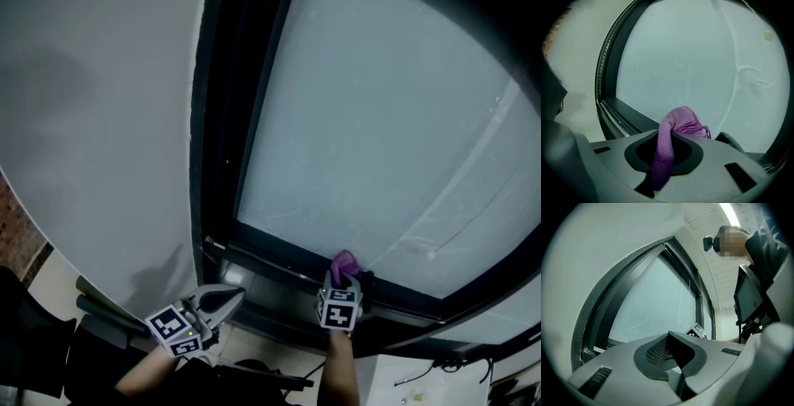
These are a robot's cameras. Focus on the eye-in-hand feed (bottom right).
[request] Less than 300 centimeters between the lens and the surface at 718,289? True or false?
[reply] True.
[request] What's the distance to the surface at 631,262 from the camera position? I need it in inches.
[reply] 8.0 inches.
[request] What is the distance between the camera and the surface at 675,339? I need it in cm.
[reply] 8.5 centimeters.
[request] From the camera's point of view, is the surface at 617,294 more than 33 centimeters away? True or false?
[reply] False.
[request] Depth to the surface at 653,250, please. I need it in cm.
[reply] 31.2 centimeters.
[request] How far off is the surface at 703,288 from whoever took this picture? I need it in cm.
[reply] 162.8 centimeters.
